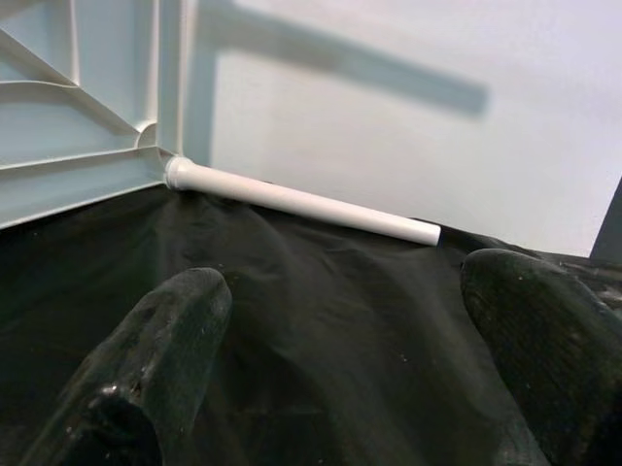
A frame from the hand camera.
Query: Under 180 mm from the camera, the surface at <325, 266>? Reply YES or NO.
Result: NO
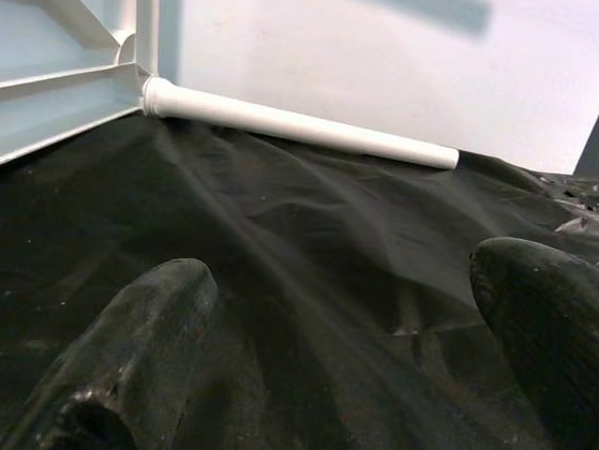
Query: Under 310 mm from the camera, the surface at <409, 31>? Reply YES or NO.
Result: NO
